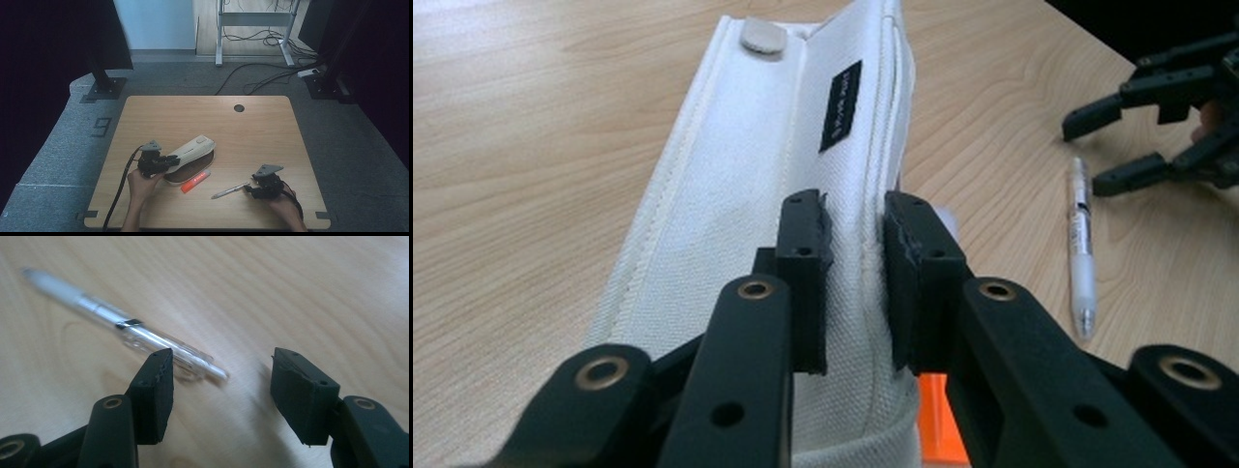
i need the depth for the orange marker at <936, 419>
about 16.2 centimeters

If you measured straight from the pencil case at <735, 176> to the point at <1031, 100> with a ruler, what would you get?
about 26.6 centimeters

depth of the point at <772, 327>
about 6.6 centimeters

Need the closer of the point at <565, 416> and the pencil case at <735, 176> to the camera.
the point at <565, 416>

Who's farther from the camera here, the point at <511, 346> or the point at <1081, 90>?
the point at <1081, 90>

